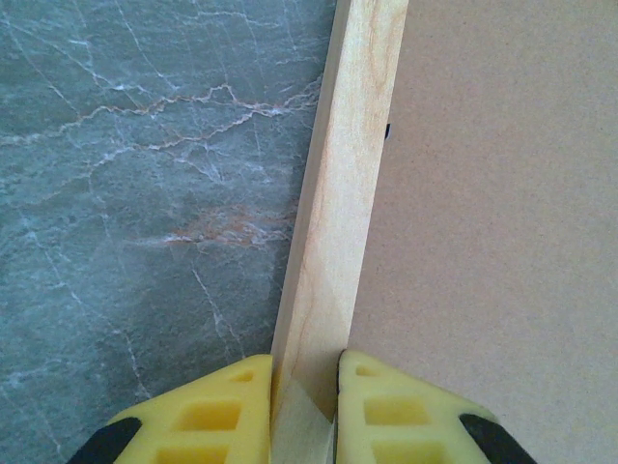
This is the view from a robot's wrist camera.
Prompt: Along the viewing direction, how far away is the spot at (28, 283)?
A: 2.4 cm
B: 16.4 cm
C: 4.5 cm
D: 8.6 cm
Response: D: 8.6 cm

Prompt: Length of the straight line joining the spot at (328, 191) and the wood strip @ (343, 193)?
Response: 0.4 cm

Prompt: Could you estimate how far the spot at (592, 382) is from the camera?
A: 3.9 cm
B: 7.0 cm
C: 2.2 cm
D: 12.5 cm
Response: D: 12.5 cm

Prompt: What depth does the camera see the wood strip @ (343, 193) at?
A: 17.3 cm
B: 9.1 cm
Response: B: 9.1 cm

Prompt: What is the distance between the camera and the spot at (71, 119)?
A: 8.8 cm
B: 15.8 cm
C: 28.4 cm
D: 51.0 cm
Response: A: 8.8 cm

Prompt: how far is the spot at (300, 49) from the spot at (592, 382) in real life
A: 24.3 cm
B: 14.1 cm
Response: B: 14.1 cm

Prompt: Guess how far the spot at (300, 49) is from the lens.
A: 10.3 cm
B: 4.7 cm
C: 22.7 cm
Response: A: 10.3 cm

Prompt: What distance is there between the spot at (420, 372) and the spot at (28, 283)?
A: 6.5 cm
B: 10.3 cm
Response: B: 10.3 cm

